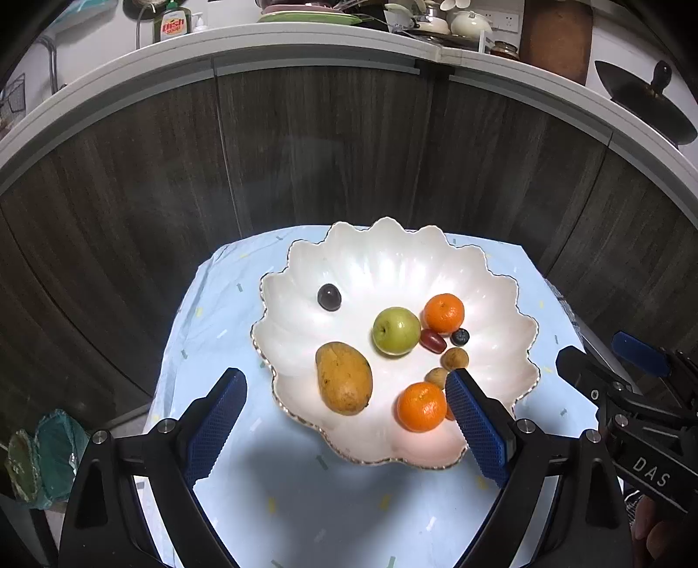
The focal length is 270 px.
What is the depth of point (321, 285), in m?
0.31
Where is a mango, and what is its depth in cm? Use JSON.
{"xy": [344, 378], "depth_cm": 21.6}
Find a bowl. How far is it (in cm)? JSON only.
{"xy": [501, 279], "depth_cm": 27.8}
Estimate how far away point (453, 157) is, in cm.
49.2
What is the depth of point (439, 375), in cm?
24.3
